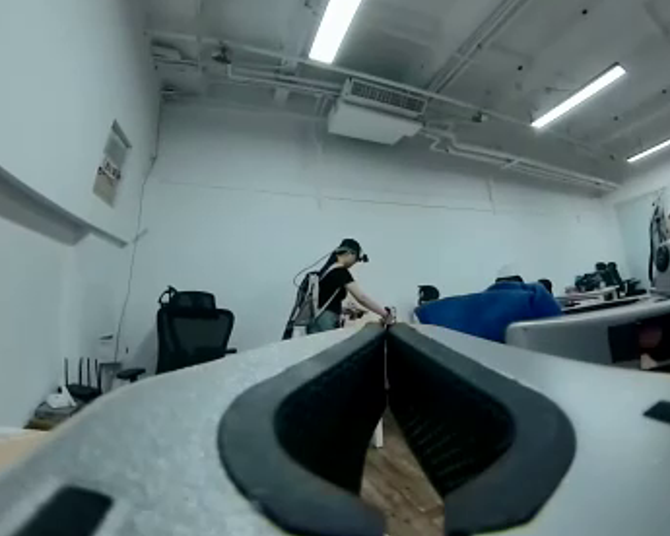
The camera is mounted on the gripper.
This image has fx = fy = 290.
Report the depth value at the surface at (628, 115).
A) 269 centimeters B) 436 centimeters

A)

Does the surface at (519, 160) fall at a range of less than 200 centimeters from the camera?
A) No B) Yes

A)

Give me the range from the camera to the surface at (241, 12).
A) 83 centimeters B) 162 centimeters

B)

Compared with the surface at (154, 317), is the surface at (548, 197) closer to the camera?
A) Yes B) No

B)

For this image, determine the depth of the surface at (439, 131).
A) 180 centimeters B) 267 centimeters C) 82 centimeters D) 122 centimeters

B)

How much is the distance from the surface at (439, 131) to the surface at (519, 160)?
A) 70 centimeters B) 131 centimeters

B)

